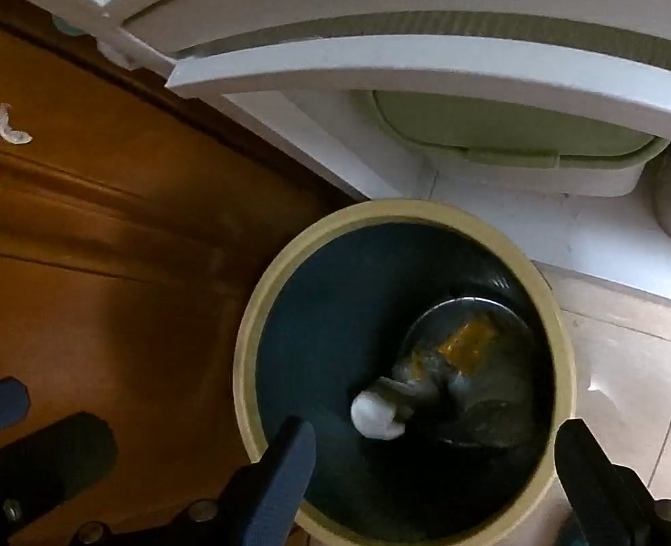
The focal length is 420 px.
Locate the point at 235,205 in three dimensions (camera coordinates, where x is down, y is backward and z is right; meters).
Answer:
(-0.047, -0.289, -0.071)

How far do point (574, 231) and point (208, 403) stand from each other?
353mm

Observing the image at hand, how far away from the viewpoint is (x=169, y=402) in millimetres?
278

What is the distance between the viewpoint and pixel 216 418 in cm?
32.0

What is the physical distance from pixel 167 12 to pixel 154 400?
9.37 inches

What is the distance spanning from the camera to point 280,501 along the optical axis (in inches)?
3.18

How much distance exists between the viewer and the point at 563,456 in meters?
0.082

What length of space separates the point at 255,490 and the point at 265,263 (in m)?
0.261

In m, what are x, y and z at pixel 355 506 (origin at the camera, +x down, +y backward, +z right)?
(0.183, -0.297, 0.009)

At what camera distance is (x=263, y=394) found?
0.315 meters

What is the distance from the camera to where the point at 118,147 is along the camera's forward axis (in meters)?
0.205

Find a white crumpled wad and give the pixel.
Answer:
(377, 415)

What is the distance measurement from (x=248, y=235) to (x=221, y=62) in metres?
0.179

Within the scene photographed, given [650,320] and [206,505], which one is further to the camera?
[650,320]

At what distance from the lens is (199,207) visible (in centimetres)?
26.4

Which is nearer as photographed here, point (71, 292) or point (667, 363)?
point (71, 292)

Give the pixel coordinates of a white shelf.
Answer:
(554, 76)

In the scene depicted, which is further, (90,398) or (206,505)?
(90,398)

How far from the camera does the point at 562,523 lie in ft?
1.161

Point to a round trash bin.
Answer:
[405,379]
